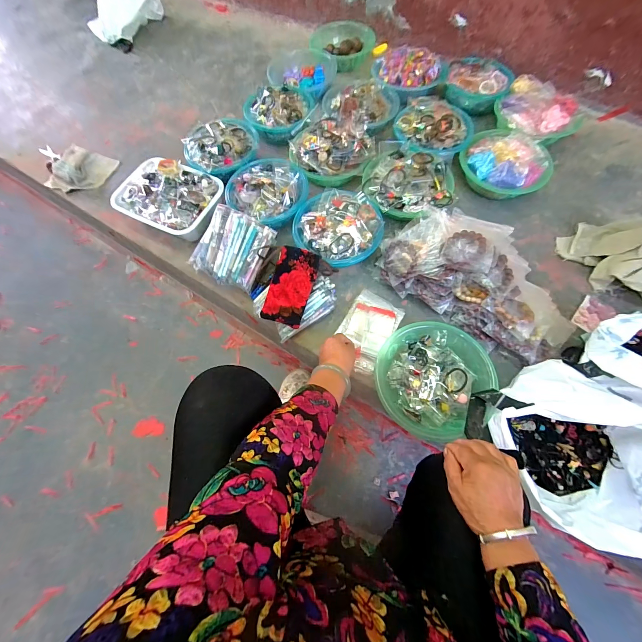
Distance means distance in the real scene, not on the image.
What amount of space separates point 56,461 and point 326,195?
3.626 ft

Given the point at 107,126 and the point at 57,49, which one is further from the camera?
the point at 57,49

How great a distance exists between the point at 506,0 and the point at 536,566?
4.648 ft

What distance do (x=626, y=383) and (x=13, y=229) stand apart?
188.0 cm

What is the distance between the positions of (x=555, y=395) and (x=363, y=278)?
0.46m

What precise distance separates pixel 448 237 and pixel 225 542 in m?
0.66

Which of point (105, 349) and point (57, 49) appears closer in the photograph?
point (105, 349)

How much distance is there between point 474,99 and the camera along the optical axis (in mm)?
921

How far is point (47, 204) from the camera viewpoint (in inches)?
42.89

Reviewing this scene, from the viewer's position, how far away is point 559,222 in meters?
0.80

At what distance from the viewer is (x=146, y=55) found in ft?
3.91

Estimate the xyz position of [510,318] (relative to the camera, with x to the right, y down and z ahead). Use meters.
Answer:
(0.396, -0.006, 0.602)

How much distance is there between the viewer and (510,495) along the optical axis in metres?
0.35

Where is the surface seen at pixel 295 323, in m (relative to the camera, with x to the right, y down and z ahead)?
(-0.060, 0.006, 0.659)

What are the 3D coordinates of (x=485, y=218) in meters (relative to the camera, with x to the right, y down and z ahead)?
(0.465, -0.291, 0.813)

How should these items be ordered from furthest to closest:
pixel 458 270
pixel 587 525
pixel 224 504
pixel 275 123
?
pixel 275 123
pixel 458 270
pixel 587 525
pixel 224 504

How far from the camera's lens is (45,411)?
0.88 m

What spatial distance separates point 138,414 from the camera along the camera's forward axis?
0.84 m

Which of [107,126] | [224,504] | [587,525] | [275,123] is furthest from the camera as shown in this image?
[107,126]

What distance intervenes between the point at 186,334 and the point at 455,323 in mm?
786

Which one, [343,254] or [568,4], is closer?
[343,254]

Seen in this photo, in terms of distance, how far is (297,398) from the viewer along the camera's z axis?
419mm

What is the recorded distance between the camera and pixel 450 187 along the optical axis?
0.77m
